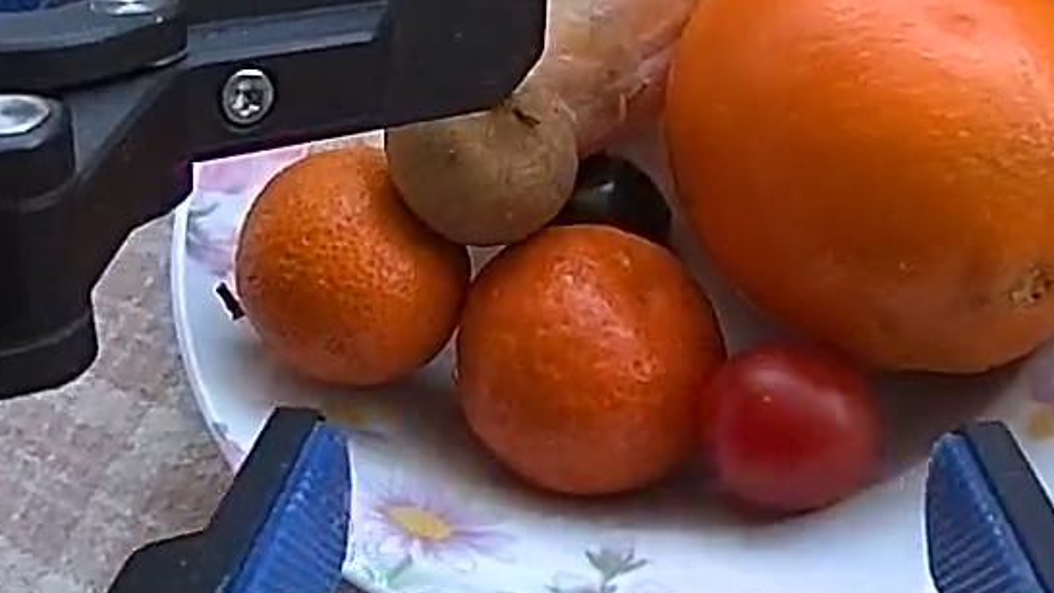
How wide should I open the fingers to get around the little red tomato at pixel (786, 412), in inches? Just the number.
1.0

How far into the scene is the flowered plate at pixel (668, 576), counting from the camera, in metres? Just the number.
0.151

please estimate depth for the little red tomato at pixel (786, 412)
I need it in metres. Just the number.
0.157

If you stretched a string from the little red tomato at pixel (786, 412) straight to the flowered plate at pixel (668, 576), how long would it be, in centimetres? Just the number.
2.7

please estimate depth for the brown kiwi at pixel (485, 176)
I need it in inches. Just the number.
6.4

